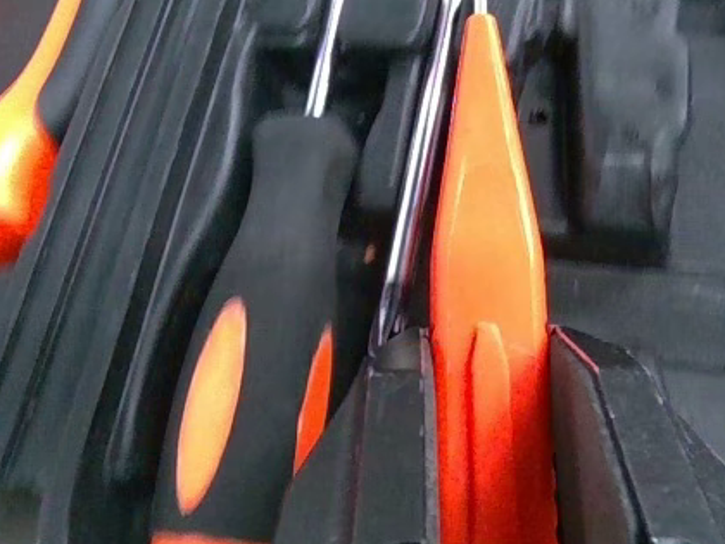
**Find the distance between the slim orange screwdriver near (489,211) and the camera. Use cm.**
That's 9.4 cm.

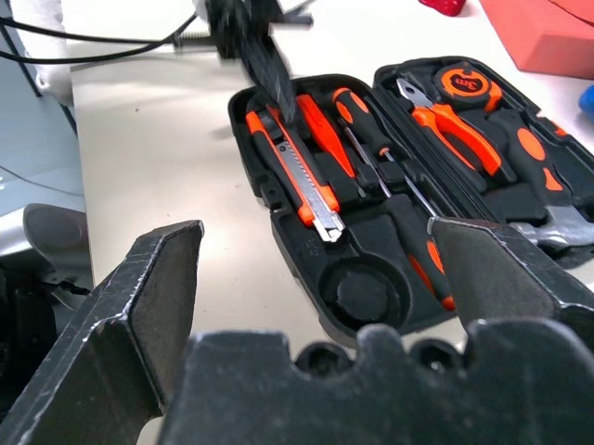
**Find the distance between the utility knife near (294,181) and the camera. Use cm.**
That's 27.9 cm.

